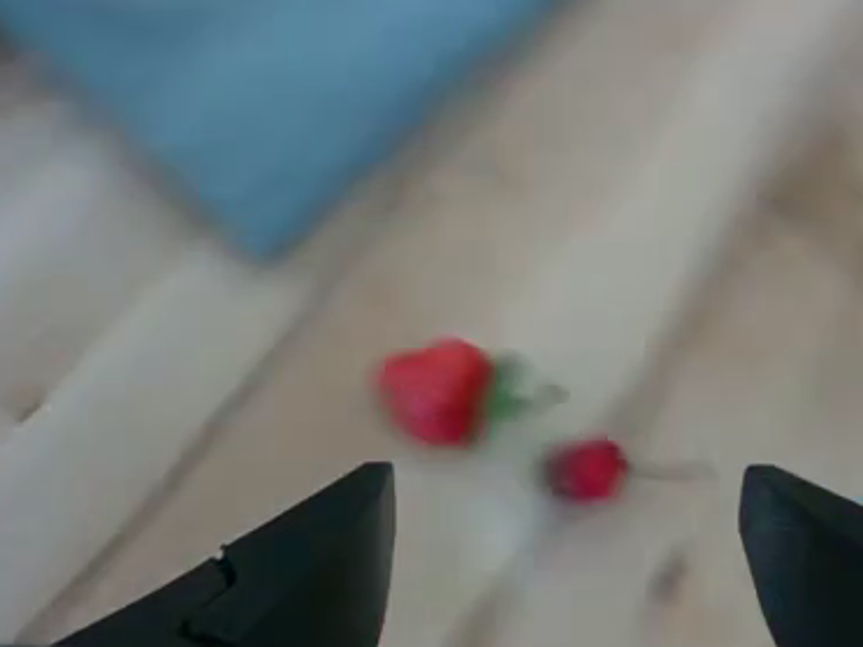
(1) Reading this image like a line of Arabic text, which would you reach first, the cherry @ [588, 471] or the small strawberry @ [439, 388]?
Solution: the cherry
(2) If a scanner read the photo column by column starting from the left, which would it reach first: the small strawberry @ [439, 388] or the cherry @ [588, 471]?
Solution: the small strawberry
